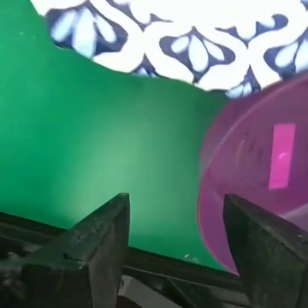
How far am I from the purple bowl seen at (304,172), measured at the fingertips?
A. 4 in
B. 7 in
A.
